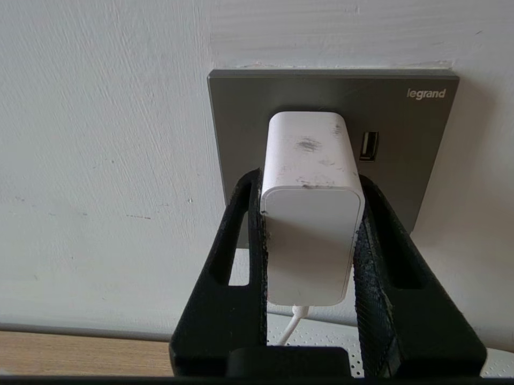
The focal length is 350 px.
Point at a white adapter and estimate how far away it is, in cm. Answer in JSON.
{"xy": [311, 191], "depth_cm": 9.6}
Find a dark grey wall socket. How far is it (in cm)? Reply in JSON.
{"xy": [390, 102], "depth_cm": 11.8}
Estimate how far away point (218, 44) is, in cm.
11.8
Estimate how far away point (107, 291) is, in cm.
21.7
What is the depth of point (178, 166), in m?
0.152
